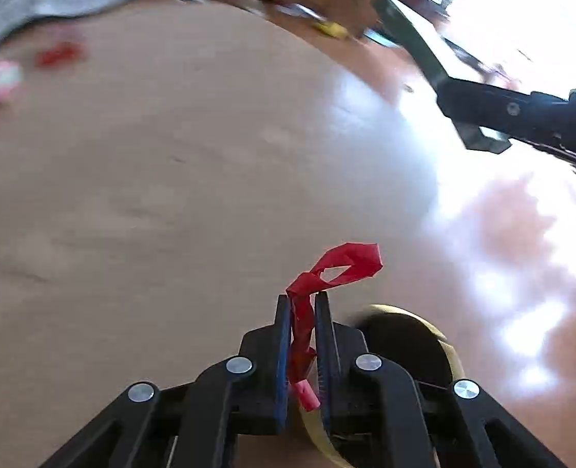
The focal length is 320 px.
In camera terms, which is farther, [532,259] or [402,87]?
[402,87]

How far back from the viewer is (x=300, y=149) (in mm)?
278

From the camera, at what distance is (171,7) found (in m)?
0.40

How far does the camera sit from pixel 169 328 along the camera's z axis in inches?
6.70

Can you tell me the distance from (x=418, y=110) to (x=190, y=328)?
1537 mm

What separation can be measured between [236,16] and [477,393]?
55.3 cm

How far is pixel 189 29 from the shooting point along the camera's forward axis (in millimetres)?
364

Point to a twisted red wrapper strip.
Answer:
(339,270)

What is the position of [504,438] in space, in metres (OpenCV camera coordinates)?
(0.047, 0.045, 0.046)

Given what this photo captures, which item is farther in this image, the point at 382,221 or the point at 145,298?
the point at 382,221

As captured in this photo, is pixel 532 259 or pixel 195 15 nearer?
pixel 195 15

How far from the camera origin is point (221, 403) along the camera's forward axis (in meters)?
0.06

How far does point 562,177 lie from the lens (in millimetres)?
1795

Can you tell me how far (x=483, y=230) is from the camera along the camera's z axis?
3.324 ft

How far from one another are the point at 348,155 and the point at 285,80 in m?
0.13

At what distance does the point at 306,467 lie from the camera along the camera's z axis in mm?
152

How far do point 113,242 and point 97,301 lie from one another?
0.04m

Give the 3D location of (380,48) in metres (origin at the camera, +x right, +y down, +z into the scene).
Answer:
(0.591, -1.201, 1.732)
